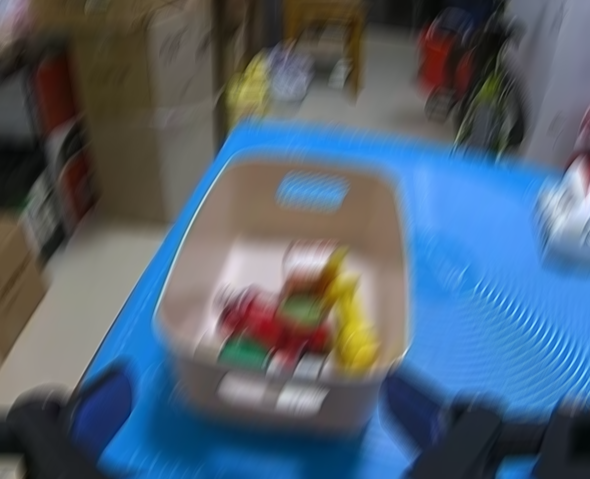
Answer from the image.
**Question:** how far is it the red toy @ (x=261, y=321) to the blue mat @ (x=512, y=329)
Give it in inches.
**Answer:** 11.8 inches

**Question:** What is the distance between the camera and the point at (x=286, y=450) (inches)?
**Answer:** 15.0 inches

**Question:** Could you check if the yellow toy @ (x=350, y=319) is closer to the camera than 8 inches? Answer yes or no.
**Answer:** No

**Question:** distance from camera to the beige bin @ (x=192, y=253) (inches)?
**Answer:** 17.2 inches

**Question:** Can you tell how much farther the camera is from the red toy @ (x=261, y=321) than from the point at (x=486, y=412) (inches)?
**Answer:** 14.0 inches

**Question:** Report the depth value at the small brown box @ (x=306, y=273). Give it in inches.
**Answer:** 18.7 inches

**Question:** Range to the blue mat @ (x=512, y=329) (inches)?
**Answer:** 19.9 inches

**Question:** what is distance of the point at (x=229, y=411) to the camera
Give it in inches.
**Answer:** 14.7 inches

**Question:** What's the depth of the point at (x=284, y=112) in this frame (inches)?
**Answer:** 77.0 inches

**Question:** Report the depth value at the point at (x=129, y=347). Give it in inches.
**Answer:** 17.9 inches

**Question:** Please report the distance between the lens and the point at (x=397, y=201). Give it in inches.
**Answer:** 19.4 inches

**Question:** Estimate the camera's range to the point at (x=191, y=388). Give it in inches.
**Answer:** 14.2 inches

